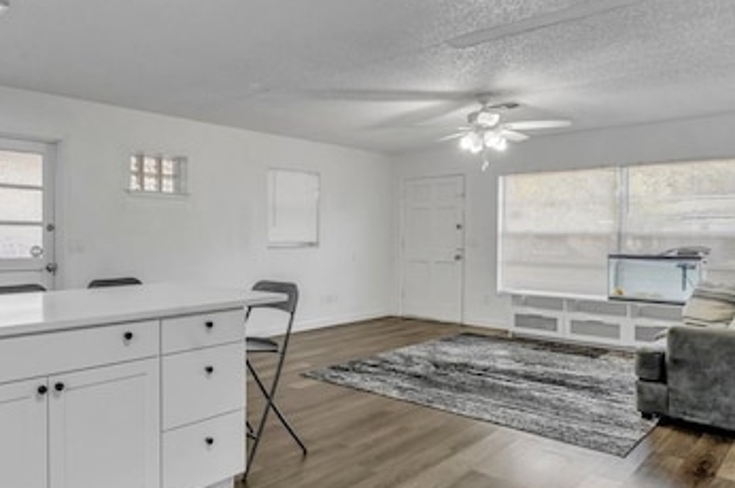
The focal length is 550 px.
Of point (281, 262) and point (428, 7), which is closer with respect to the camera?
point (428, 7)

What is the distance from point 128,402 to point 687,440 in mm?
3209

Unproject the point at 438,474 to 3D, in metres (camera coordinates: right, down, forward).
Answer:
(0.31, 1.15, 2.87)

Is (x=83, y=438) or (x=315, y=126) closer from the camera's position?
(x=83, y=438)

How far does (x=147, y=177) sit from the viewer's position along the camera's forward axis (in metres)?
5.00

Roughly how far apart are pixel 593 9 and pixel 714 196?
380 centimetres

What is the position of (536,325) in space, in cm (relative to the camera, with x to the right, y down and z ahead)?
(179, 91, 667)

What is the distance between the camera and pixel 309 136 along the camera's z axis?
21.2 feet

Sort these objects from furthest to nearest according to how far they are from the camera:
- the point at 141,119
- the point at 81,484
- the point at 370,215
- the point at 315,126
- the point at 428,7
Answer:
1. the point at 370,215
2. the point at 315,126
3. the point at 141,119
4. the point at 428,7
5. the point at 81,484

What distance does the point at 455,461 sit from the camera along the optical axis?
3040mm

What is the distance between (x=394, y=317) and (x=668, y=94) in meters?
4.26

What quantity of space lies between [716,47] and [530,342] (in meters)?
3.42

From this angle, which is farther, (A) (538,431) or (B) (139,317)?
(A) (538,431)

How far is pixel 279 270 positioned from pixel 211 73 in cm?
305

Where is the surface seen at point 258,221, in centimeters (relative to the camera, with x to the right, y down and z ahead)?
(-130, -26, 616)

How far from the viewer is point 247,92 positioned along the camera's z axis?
173 inches

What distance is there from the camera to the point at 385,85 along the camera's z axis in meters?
4.34

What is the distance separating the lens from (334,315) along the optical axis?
7.20 meters

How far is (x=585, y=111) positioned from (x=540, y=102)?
66 cm

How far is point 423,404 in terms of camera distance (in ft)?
13.0

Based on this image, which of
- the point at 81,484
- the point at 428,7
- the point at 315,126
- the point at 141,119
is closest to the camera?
the point at 81,484

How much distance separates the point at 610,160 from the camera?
654cm

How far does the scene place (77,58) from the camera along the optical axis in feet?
11.0
